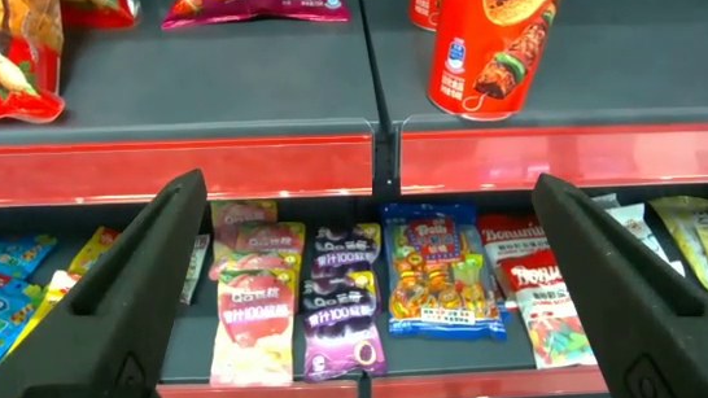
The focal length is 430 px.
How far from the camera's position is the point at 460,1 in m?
0.238

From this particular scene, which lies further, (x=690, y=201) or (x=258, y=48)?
(x=690, y=201)

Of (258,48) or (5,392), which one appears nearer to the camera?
(5,392)

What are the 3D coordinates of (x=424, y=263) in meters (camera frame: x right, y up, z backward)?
(0.103, -0.096, -0.629)

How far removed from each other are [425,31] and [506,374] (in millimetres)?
445

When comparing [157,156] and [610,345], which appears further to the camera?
[157,156]

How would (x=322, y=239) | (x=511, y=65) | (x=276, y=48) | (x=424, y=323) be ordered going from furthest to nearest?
(x=322, y=239) → (x=424, y=323) → (x=276, y=48) → (x=511, y=65)

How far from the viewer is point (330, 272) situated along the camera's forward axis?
636 mm

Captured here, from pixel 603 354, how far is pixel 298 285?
1.836 feet

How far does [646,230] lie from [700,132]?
0.476 metres

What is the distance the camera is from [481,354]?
1.881 feet

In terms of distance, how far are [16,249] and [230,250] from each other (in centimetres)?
38.2

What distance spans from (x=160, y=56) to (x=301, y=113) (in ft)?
0.491

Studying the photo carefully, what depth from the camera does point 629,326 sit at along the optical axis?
0.084m

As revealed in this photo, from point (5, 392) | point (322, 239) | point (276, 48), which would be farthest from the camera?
point (322, 239)

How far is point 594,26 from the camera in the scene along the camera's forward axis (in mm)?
383

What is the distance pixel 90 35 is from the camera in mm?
366

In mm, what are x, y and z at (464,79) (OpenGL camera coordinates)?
(66, 72, -260)

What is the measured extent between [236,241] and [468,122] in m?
0.473

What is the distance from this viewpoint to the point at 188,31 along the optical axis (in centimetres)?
37.0

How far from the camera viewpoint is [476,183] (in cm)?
27.9

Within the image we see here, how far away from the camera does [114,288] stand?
0.079m

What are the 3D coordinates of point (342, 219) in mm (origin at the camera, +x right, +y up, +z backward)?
(-19, -35, -703)
